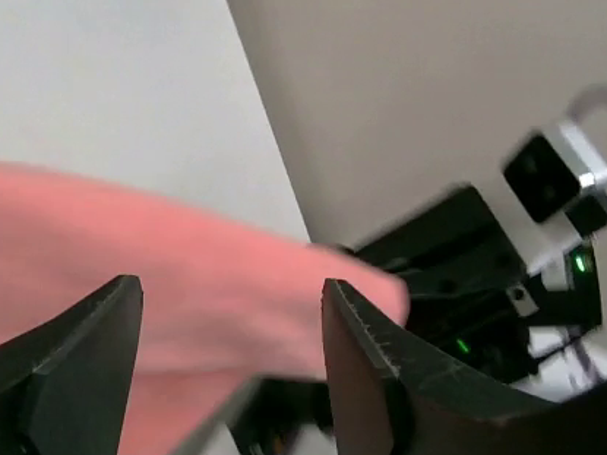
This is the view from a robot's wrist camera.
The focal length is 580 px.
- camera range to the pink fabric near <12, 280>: 22.1 cm.
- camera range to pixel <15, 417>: 6.9 cm.
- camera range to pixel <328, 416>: 56.5 cm.
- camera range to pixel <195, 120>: 62.0 cm.
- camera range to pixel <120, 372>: 12.3 cm.
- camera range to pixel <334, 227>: 84.0 cm.
